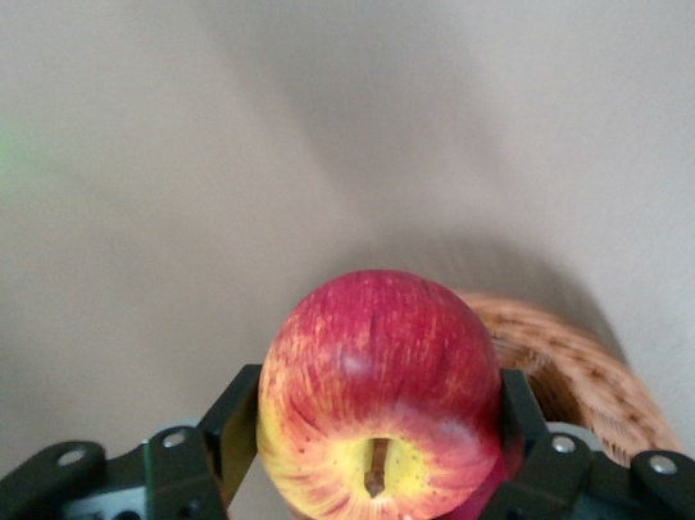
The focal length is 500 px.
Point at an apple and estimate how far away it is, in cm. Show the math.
Pixel: (380, 420)
Edge pixels: (259, 395), (500, 395)
Size in pixels = 500 - 259 = 241 px
Actual size ≈ 6.6 cm
Depth = focal length · actual size / size in pixels = 500 · 6.6 / 241 = 13.7 cm
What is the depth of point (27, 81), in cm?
38.9
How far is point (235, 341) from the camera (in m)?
0.381
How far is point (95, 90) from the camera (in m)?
0.373
